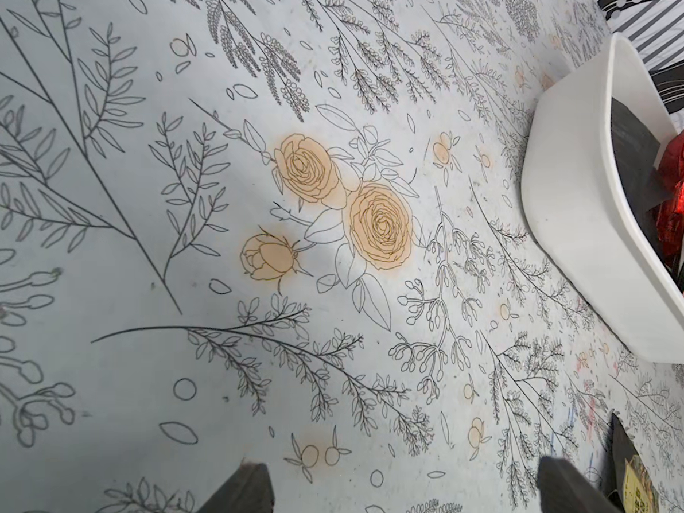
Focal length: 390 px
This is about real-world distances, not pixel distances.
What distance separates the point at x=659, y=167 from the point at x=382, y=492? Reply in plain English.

Straight line: 12.0 inches.

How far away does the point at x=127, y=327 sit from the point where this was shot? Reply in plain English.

Maybe 4.7 inches.

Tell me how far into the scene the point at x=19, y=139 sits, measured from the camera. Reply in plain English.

Somewhere near 4.6 inches.

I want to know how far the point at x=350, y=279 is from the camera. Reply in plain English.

Estimated at 6.4 inches.

